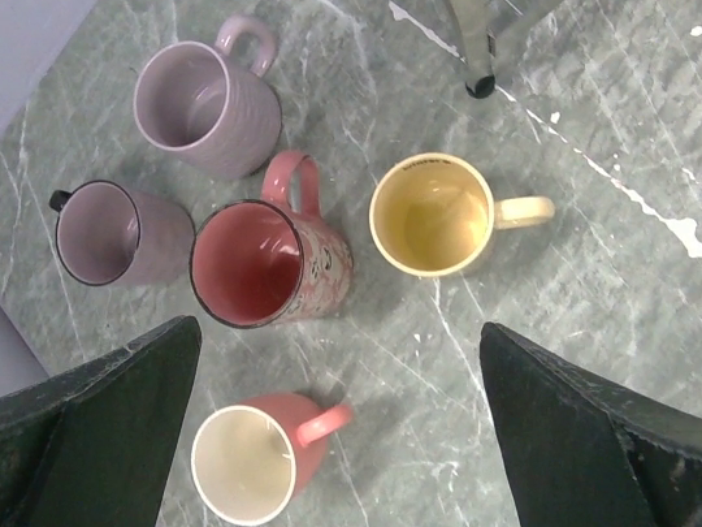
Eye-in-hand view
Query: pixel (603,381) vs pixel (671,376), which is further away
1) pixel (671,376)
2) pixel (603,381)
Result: 1)
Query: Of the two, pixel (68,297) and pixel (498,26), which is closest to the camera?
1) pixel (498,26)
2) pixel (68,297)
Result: 1)
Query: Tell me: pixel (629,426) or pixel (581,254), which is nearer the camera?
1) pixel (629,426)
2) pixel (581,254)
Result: 1)
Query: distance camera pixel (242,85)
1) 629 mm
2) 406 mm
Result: 2)
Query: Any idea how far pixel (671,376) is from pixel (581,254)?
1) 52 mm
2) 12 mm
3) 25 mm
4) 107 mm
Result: 4)
